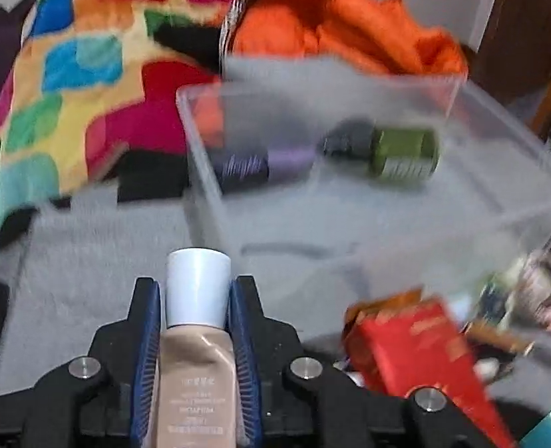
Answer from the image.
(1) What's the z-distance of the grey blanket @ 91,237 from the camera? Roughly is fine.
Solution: Around 0.25 m
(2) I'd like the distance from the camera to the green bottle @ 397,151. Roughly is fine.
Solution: Around 0.31 m
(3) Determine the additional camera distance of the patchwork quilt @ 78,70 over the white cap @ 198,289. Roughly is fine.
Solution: Around 0.41 m
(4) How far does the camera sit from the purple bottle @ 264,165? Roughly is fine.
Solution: Around 0.29 m
